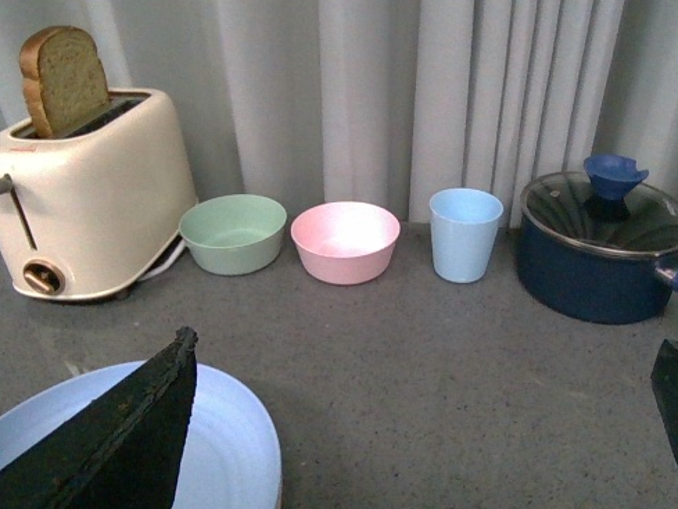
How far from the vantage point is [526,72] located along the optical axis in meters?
0.550

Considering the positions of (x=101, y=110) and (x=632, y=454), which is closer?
(x=632, y=454)

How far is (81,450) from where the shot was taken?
73 mm

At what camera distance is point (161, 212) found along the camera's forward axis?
612mm

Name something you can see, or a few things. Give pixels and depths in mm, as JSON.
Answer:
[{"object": "blue plate", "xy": [208, 454], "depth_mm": 395}]

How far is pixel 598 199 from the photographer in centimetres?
54.4

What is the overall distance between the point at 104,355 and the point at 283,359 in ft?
0.524

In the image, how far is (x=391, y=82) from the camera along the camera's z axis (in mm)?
613

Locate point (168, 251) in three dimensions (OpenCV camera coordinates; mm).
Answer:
(-192, -4, 637)

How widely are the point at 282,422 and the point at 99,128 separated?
0.337 m

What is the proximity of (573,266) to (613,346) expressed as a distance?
80 mm

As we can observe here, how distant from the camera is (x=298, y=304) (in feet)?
1.829

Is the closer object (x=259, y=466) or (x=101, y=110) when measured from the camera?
(x=259, y=466)

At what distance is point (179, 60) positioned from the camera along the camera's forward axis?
0.653 meters

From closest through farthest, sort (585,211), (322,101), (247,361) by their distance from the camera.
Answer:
(247,361) < (585,211) < (322,101)

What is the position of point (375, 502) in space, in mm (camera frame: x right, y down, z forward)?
(24, 165, 372)

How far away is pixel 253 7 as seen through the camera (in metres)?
0.575

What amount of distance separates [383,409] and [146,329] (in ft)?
0.792
